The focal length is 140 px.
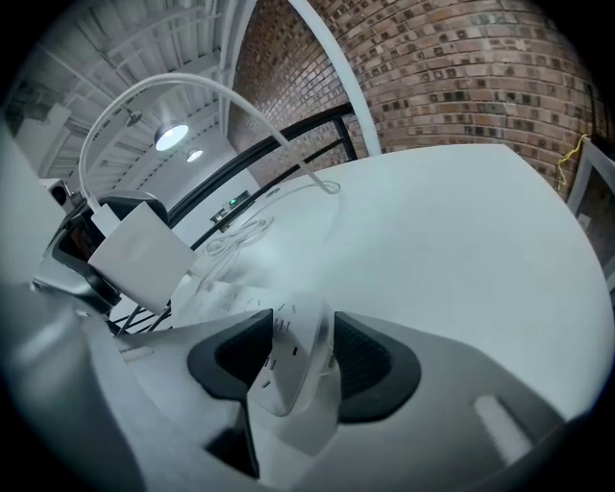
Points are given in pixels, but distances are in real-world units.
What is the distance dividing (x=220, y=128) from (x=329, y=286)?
17.219 ft

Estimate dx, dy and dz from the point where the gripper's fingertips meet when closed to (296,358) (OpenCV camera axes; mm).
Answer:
(-1, 35, -17)

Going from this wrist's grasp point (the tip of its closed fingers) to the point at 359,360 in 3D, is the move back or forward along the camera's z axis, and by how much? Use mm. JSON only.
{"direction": "back", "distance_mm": 40}

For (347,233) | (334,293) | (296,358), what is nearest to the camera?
(296,358)

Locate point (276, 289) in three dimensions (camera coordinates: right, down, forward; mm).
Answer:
(-38, 60, 170)

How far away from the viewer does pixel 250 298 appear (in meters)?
0.132

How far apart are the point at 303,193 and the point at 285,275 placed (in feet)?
0.814

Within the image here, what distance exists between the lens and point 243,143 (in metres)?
3.116

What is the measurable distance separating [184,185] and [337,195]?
5315 millimetres

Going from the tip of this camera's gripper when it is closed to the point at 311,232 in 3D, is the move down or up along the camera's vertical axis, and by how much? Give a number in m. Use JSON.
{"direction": "up", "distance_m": 0.066}

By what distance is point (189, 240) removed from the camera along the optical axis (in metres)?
4.085

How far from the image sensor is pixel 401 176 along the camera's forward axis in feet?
0.688

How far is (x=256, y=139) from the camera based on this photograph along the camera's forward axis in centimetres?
243.7

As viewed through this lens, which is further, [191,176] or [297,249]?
[191,176]

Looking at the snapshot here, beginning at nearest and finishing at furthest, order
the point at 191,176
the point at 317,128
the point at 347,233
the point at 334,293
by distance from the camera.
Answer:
1. the point at 334,293
2. the point at 347,233
3. the point at 317,128
4. the point at 191,176

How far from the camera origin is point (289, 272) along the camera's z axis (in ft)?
0.593

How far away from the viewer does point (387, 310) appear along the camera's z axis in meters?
0.096

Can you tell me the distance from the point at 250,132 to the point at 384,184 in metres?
3.212

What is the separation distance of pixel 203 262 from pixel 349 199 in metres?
0.429

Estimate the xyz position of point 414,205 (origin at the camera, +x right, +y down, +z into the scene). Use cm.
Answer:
(13.3, -4.4, 15.3)

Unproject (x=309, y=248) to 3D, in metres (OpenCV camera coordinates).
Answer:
(0.003, 0.011, 0.195)

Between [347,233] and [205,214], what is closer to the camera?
[347,233]

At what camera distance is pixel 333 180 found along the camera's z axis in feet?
1.092

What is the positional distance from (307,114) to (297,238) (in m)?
1.556

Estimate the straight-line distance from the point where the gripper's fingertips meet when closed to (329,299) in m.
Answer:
0.035

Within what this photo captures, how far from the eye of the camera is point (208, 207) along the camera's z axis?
4.149 meters

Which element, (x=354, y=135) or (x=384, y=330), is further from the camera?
(x=354, y=135)
